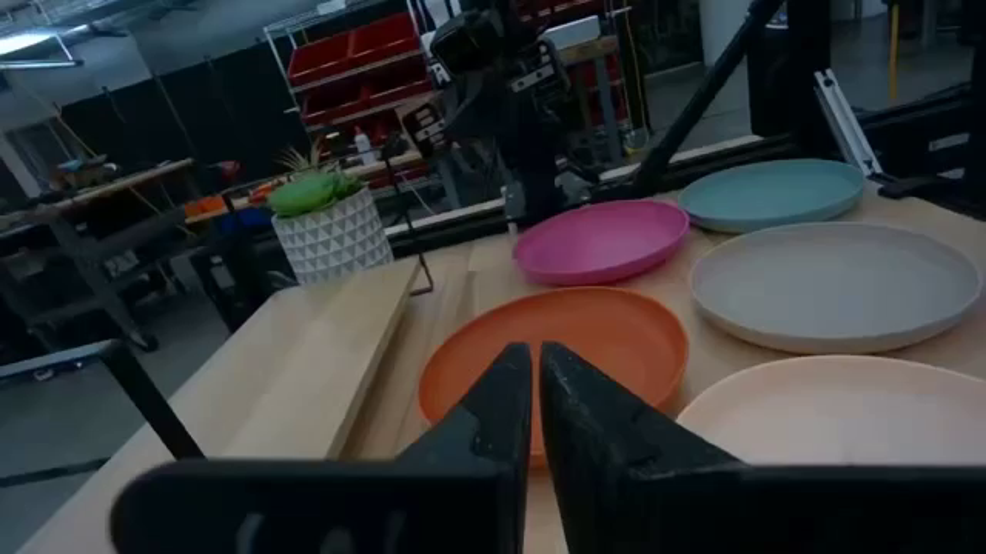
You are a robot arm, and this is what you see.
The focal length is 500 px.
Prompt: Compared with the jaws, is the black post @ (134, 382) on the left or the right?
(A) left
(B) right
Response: (A) left

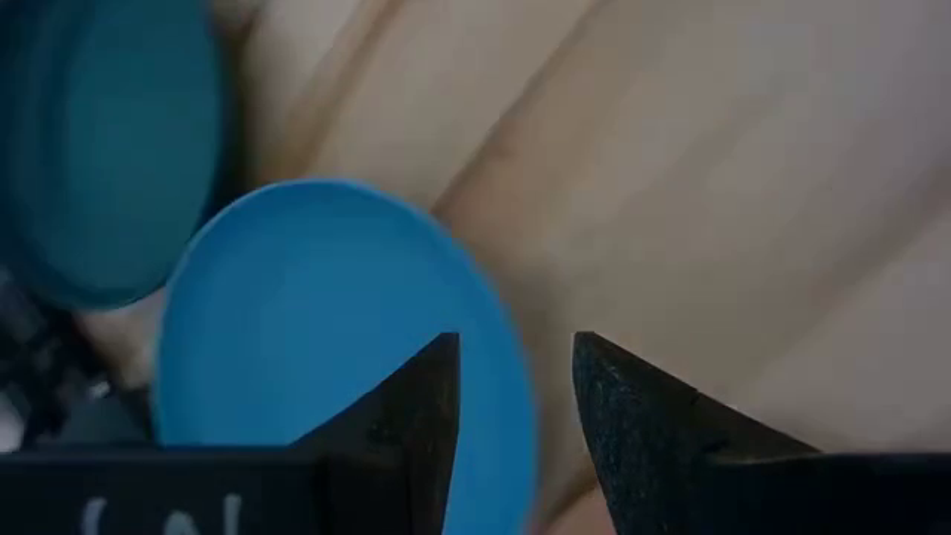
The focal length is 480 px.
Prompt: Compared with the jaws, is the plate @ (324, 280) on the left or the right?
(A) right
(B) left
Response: (B) left

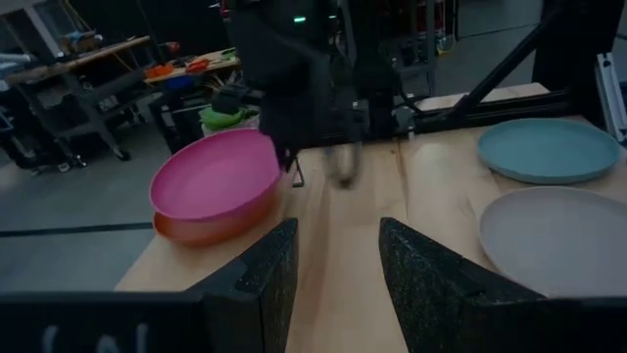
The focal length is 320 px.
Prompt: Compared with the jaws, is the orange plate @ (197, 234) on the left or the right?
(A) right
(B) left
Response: (B) left

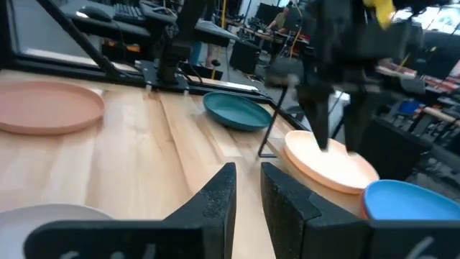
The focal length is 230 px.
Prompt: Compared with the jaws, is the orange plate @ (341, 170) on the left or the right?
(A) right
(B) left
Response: (A) right

